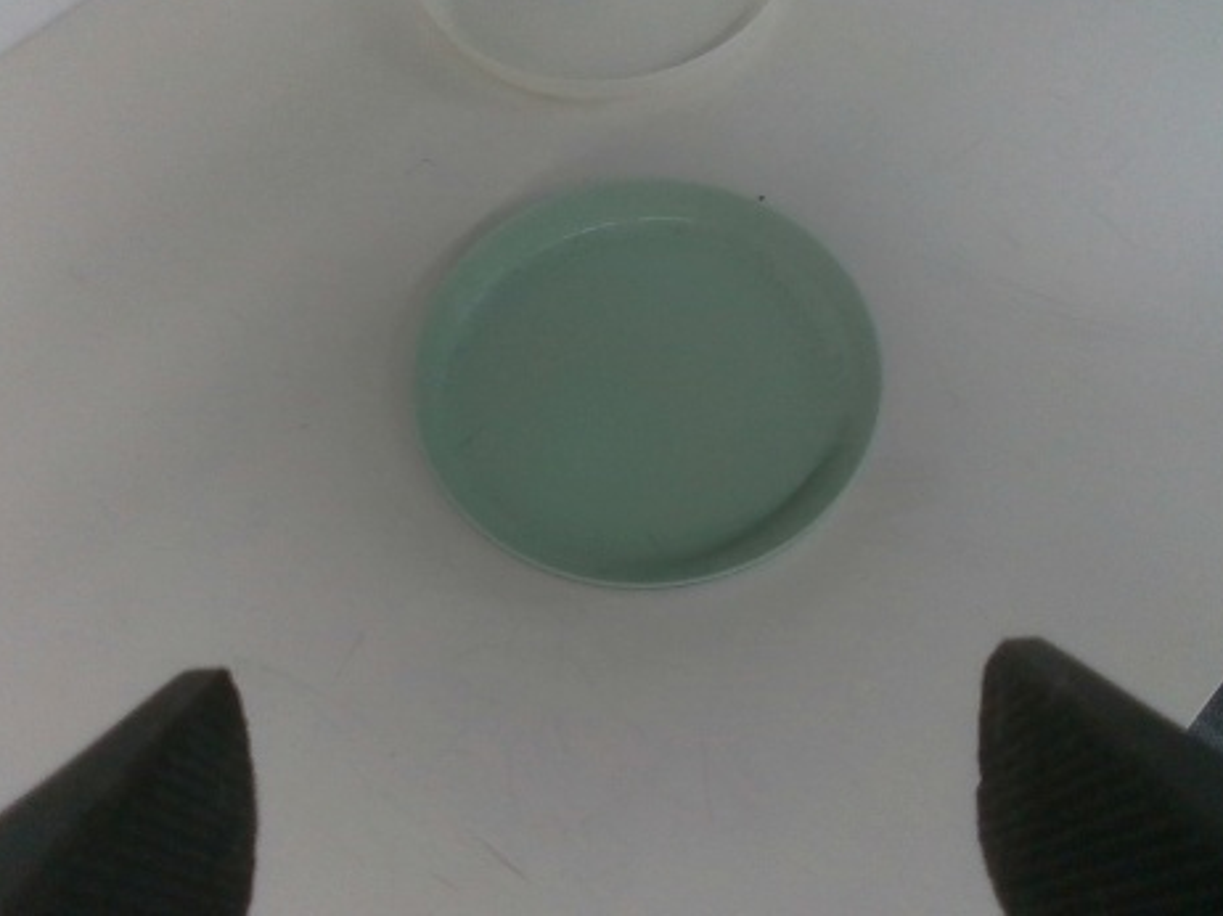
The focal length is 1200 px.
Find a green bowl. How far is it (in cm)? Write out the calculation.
Pixel: (644, 382)
Edge pixels: (414, 382), (880, 382)
Size in pixels = 880 - 414 = 466 px
Physical size ≈ 19.2 cm
Distance = focal length · physical size / size in pixels = 1200 · 19.2 / 466 = 49.4 cm
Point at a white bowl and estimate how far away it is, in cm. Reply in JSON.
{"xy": [591, 22], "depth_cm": 62.6}
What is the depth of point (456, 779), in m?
0.431
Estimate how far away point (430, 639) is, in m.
0.458
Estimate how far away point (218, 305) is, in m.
0.547
